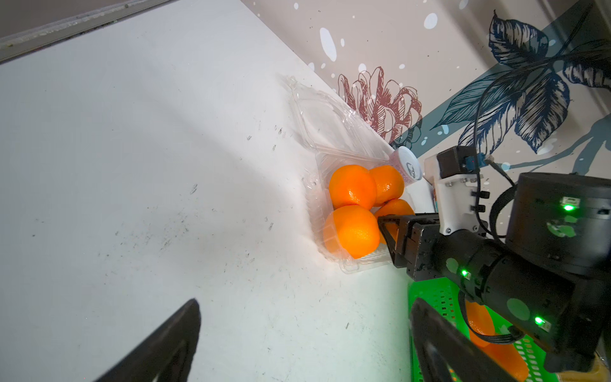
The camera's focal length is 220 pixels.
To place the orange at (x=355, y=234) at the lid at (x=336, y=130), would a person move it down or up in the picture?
Up.
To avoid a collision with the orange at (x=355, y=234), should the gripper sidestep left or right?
Left.
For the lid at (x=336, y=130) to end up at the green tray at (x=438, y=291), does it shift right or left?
Right.
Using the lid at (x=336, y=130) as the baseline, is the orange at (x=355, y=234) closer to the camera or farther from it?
Closer.
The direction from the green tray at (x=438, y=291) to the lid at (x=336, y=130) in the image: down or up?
Up.
